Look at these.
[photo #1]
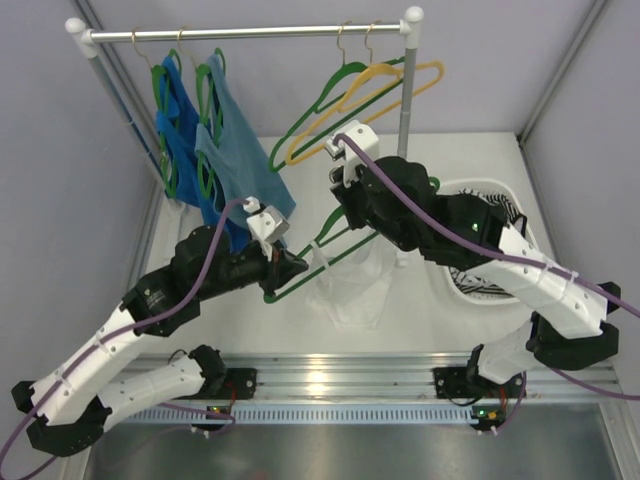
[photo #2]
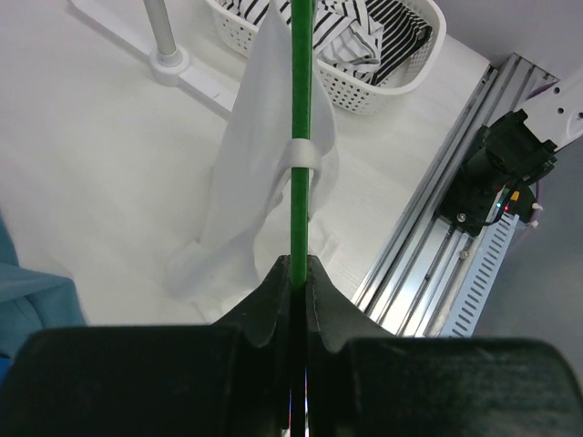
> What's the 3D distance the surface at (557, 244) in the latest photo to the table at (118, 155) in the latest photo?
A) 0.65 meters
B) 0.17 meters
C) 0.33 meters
A
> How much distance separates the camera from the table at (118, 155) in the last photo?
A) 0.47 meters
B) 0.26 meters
A
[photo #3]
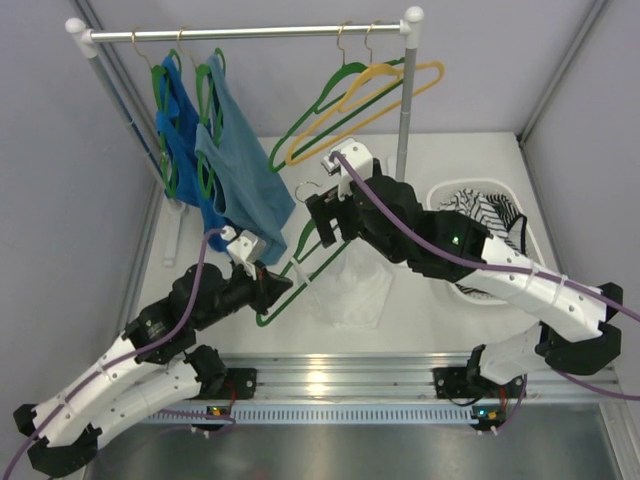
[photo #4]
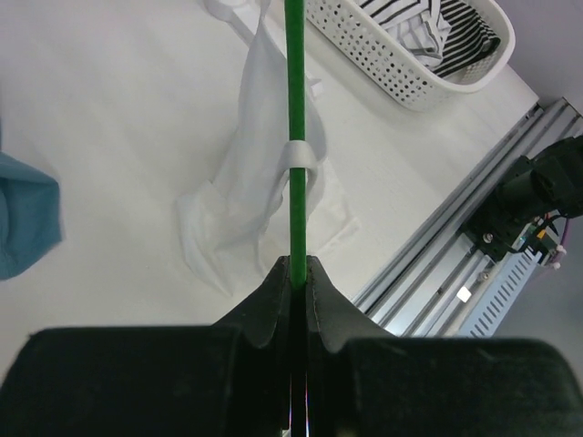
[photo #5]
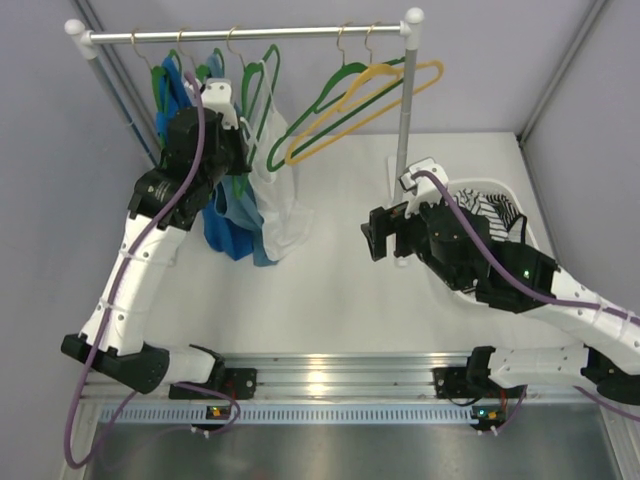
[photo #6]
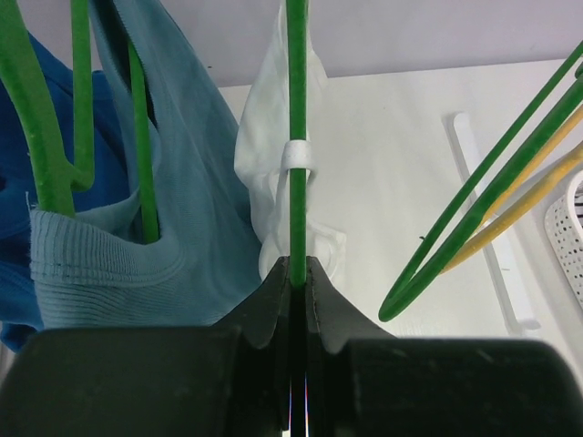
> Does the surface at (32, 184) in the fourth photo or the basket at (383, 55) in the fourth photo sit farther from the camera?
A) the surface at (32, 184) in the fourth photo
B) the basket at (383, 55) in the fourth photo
B
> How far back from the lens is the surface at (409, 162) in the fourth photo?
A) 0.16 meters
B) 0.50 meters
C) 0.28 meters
B
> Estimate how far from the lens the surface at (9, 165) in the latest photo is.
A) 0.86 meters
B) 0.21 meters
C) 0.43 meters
B
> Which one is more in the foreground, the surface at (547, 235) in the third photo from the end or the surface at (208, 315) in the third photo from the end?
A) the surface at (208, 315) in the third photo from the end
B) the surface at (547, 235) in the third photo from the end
A
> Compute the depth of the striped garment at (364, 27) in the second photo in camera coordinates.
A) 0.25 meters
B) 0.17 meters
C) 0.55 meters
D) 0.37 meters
C
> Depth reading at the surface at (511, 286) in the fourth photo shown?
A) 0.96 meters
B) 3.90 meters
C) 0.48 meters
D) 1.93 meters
C
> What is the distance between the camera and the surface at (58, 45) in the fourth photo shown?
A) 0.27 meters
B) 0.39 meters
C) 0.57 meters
B
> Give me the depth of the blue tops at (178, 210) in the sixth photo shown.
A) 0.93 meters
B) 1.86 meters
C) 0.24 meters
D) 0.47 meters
C
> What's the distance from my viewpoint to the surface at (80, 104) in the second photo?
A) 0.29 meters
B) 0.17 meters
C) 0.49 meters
C
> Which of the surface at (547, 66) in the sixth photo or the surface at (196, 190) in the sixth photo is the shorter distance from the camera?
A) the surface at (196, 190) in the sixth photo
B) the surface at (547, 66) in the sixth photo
A
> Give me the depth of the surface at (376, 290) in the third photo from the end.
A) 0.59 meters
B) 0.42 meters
B
